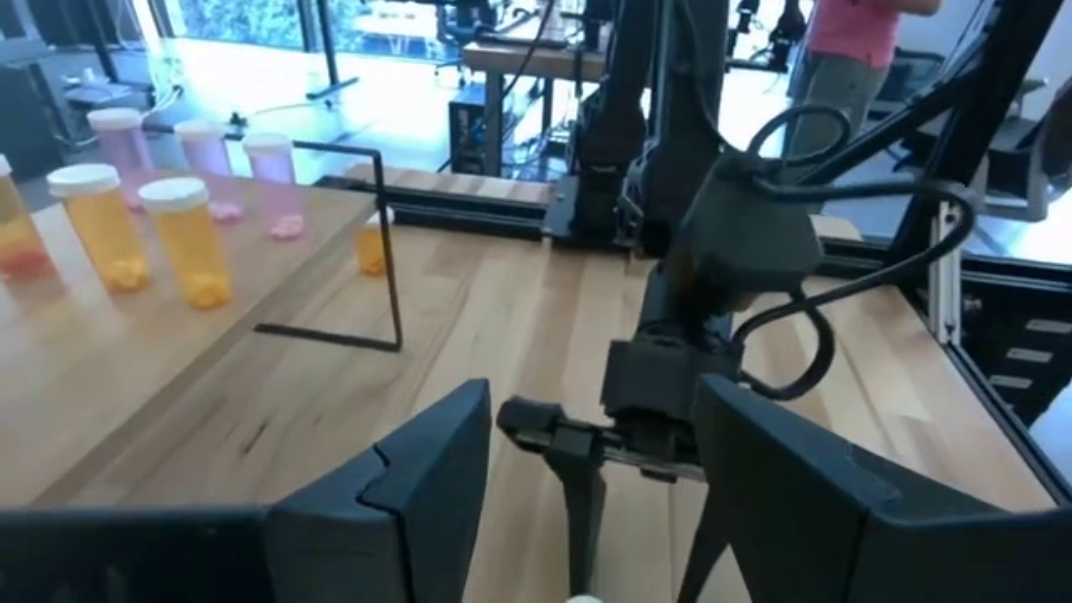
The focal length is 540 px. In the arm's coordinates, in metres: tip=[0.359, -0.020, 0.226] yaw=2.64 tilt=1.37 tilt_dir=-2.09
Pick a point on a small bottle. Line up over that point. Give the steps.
Small bottle: at (84, 185)
Spot straight below the gripper: below the image
Offset right in the image ~ -0.221 m
Offset up in the image ~ 0.158 m
Image right, in the arm's axes = (cos(yaw), sin(yaw)) = (cos(2.64), sin(2.64)) = (-0.877, 0.481)
Image up, in the arm's axes = (-sin(yaw), cos(yaw)) = (-0.481, -0.877)
Move = offset right * image right + offset up * image up = -0.221 * (-0.877, 0.481) + 0.158 * (-0.481, -0.877) = (0.118, -0.245) m
New position = tip + move = (0.359, -0.020) + (0.118, -0.245) = (0.477, -0.265) m
Distance to move = sqrt(0.118**2 + (-0.245)**2) = 0.272 m
Lined up already (within 0.02 m)? 0.272 >= 0.02, so no
